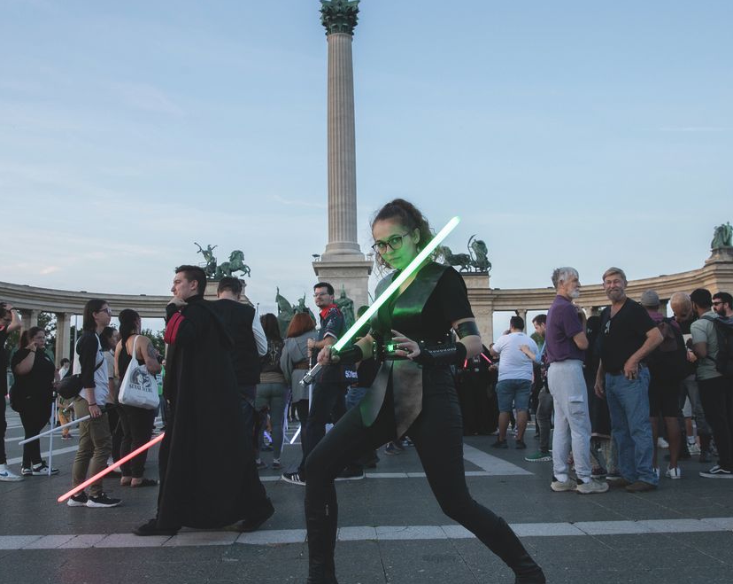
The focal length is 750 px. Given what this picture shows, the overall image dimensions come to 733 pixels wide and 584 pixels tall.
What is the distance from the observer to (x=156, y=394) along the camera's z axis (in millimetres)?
7713

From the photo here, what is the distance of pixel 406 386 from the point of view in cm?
351

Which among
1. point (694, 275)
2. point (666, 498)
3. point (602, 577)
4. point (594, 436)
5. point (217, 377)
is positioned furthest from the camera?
point (694, 275)

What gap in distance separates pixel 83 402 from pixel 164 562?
3.16 meters

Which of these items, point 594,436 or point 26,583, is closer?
point 26,583

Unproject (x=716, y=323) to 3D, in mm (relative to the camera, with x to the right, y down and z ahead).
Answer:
(4030, 357, 8823)

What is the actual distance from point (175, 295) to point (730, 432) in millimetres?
6209

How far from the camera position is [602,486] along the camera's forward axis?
7279 millimetres

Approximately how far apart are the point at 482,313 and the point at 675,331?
1788 inches

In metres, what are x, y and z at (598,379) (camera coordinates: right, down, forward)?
(2.38, 0.90, 7.82)

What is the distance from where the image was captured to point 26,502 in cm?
707

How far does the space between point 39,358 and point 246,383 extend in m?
3.19

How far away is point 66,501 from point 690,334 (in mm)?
7247

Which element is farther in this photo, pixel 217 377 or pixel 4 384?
pixel 4 384

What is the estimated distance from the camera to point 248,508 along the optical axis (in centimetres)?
554

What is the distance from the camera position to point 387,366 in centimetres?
360

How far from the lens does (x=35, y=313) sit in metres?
53.4

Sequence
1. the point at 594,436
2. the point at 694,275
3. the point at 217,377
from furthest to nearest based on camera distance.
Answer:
the point at 694,275 → the point at 594,436 → the point at 217,377

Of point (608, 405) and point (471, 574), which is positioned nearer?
point (471, 574)

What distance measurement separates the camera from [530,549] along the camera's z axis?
16.0 ft

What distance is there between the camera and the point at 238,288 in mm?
8240

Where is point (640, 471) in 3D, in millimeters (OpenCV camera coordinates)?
(2627, 1717, 7332)

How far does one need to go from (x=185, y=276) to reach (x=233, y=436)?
1.25 m
